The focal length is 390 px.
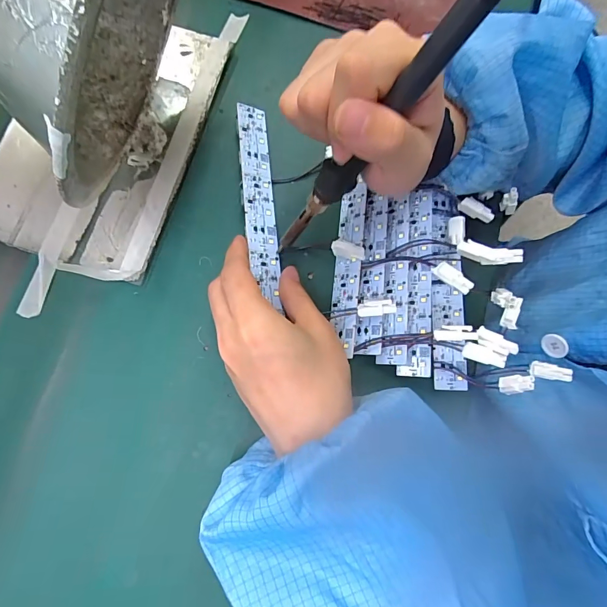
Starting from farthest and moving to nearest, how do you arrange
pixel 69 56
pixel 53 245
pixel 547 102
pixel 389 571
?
pixel 53 245 → pixel 547 102 → pixel 389 571 → pixel 69 56

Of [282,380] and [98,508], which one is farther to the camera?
[98,508]

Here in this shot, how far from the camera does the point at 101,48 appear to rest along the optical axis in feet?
0.87

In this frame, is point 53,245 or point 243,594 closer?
point 243,594

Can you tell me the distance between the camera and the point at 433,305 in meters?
0.30

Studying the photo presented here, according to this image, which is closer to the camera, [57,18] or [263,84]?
[57,18]

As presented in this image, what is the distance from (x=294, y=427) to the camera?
0.23 meters

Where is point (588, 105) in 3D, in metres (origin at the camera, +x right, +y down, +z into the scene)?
(0.206, -0.144, 0.286)

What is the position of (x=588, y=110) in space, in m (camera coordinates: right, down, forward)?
(0.207, -0.140, 0.286)

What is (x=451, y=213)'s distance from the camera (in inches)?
12.32

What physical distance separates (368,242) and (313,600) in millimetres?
229

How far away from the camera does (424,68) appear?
171 mm

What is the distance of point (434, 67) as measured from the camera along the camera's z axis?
0.17 meters

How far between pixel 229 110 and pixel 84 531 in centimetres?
33.4

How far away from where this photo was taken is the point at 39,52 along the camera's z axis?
159 mm

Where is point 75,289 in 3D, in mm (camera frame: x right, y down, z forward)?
(-166, -10, 288)

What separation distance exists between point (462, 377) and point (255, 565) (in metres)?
0.18

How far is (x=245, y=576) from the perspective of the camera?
21.8 cm

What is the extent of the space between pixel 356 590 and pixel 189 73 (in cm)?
38.3

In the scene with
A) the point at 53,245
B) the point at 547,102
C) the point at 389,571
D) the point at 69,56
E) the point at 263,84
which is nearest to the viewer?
the point at 69,56

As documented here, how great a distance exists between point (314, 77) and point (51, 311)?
239mm

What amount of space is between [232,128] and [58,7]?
0.582 ft

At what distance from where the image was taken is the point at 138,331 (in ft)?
0.95
